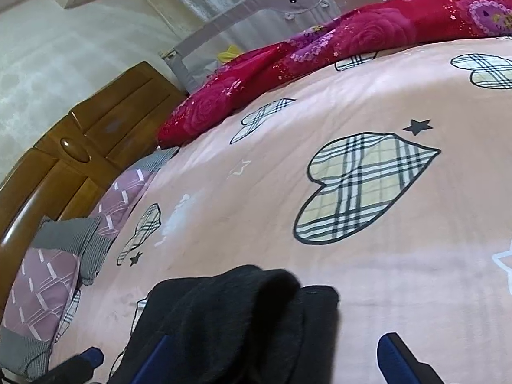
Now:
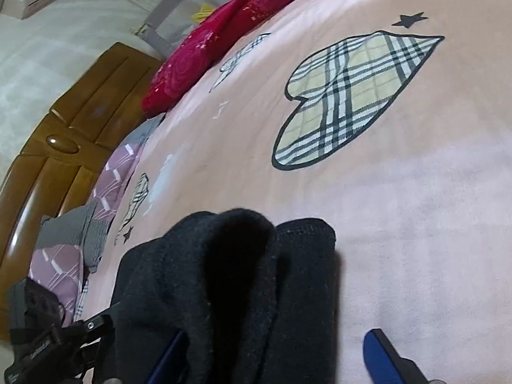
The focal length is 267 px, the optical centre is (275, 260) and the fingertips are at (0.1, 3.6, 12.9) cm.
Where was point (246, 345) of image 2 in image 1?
[280, 353]
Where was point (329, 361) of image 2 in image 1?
[327, 376]
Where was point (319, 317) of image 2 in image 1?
[325, 347]
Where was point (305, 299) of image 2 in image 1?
[318, 337]
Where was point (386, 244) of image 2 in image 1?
[372, 308]
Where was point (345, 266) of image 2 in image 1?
[342, 319]
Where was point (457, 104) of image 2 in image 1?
[436, 217]
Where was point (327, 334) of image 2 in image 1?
[328, 359]
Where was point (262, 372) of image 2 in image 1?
[294, 371]
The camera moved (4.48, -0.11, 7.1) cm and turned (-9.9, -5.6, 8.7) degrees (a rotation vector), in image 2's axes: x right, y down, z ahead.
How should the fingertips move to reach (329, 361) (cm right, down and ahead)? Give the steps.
In image 1: (327, 376)
Lens distortion: too large to triangulate
Depth by eye ≈ 11.3 cm
Right of the camera ≈ 2.5 cm
Down from the camera ≈ 4.6 cm
Offset = (right, down, depth) - fingertips = (2.5, 4.6, 11.3) - (0.1, 3.6, 12.9) = (2.4, 1.0, -1.6) cm
Would the fingertips close on that exact spot? maybe
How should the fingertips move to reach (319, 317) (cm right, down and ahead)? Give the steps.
In image 1: (325, 347)
Lens distortion: too large to triangulate
Depth by eye ≈ 11.8 cm
Right of the camera = (x - centre x) · depth / focal length = (319 - 275) · 11.8 / 267 = 1.9 cm
Down from the camera = (y - centre y) · depth / focal length = (317 - 260) · 11.8 / 267 = 2.5 cm
Offset = (right, down, depth) - fingertips = (1.9, 2.5, 11.8) - (0.1, 3.6, 12.9) = (1.8, -1.1, -1.1) cm
Would the fingertips close on that exact spot? maybe
